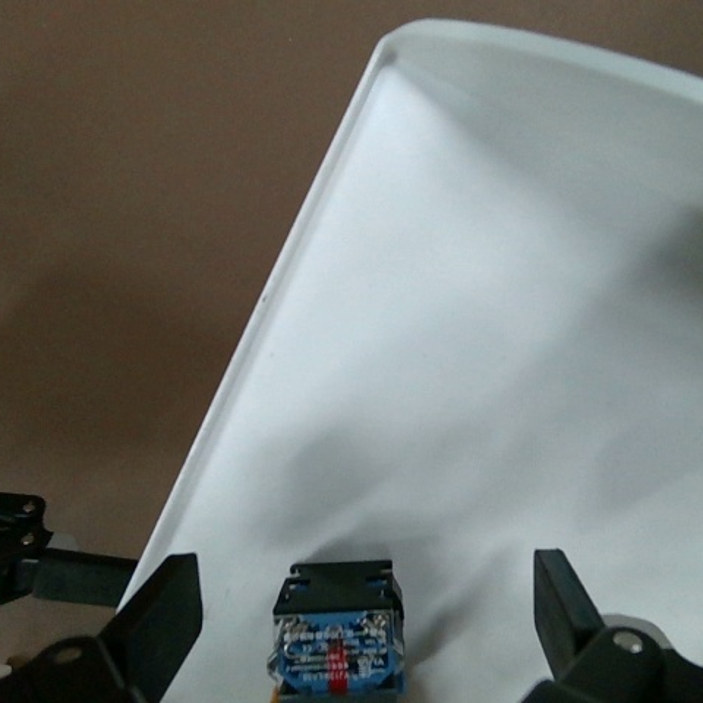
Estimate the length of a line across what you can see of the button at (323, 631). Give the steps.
Physical span ≈ 4.2 cm
Edge pixels: (274, 634), (401, 628)
Span in pixels = √((401 - 274)² + (634 - 628)²) = 127 px
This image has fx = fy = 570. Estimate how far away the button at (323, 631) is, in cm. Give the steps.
Distance = focal length × physical span / span in pixels = 570 × 4.2 / 127 = 18.9 cm
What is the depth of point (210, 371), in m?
0.386
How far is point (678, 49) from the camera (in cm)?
36.2
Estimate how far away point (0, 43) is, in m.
0.353
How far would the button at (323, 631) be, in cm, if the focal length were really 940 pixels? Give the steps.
Distance = focal length × physical span / span in pixels = 940 × 4.2 / 127 = 31.1 cm
